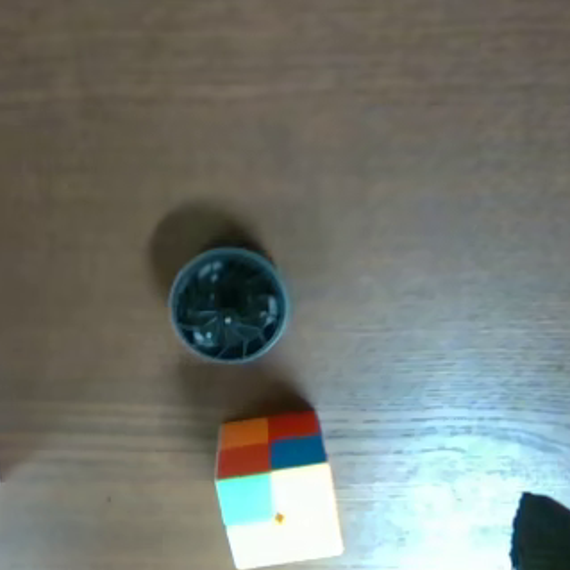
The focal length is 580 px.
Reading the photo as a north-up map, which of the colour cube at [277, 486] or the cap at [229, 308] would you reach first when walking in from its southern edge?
the colour cube
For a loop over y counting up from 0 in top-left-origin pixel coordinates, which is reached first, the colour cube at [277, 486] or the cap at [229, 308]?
the cap
